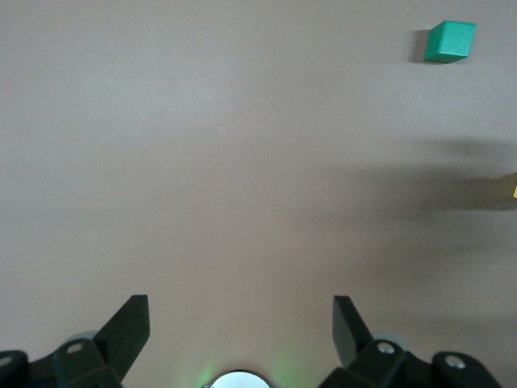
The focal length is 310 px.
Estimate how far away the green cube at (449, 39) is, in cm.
46.9
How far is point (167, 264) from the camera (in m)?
0.648
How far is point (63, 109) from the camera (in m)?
0.588
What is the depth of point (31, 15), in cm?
55.4
